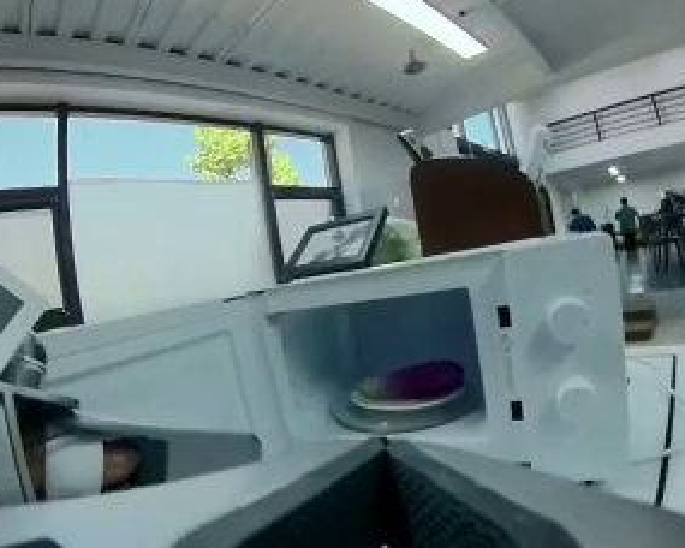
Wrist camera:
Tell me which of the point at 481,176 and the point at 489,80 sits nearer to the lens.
The point at 481,176.
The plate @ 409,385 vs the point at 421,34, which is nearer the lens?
The plate @ 409,385.
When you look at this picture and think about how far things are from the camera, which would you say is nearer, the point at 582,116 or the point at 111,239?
The point at 111,239.
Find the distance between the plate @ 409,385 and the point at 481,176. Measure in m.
0.3m.
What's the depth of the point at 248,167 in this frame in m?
3.3m.
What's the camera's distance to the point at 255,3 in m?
2.0m.
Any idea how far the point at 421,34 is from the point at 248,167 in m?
1.9m.
